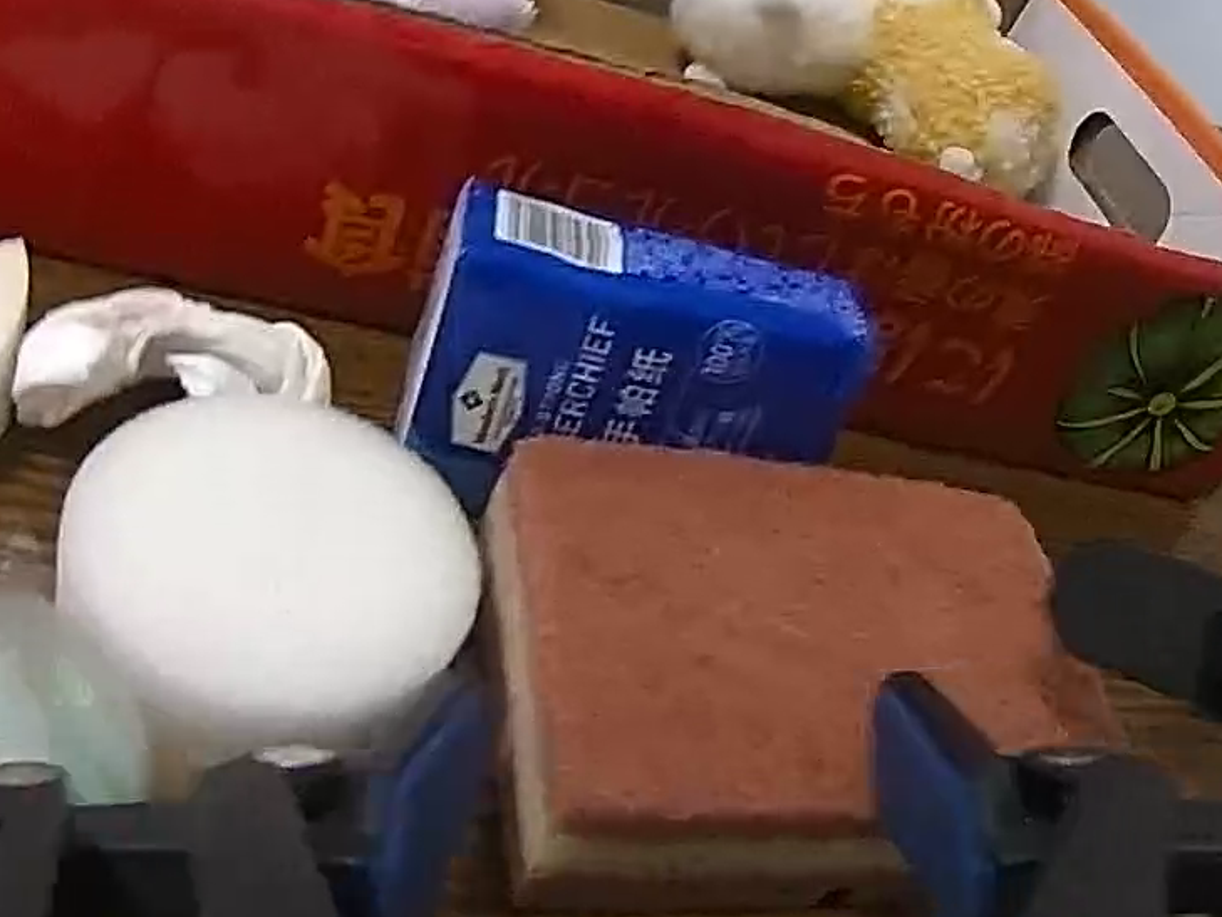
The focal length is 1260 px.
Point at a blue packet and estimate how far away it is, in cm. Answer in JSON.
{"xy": [567, 322], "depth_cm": 19.8}
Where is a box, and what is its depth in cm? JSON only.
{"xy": [258, 139], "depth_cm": 21.9}
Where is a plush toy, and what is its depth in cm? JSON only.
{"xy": [902, 42], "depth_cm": 39.1}
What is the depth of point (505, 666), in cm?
17.1
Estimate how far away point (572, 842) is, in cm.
15.3
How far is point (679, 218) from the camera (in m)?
0.24
